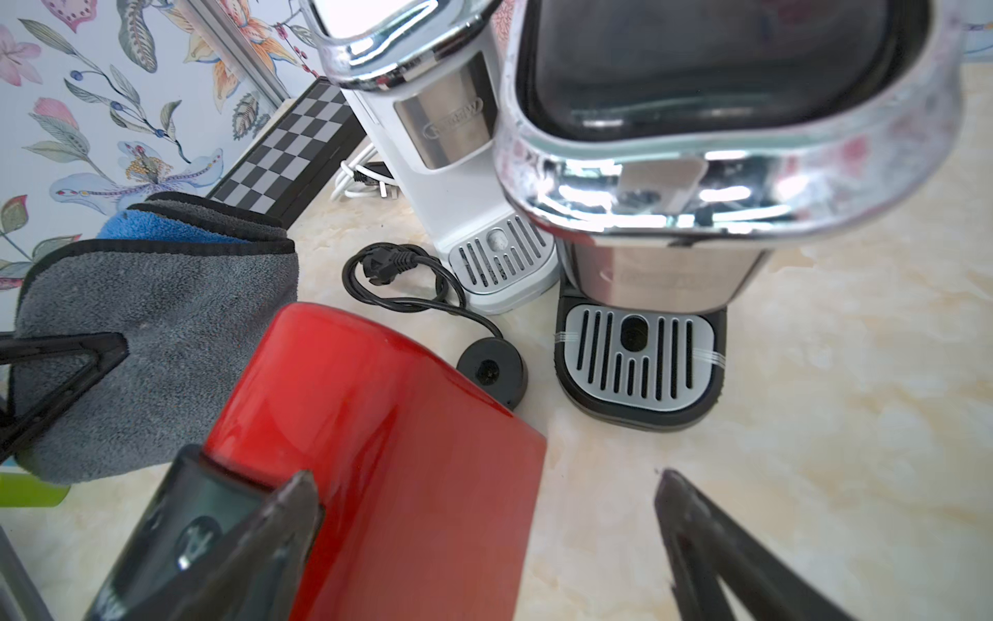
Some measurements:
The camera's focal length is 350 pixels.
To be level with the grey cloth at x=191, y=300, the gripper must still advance 13 cm.
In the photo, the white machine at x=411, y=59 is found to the left of the gripper.
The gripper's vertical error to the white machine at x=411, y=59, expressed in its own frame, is 11 cm up.
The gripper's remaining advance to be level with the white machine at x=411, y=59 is 11 cm.
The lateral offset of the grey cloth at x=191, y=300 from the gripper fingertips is 19 cm to the left.
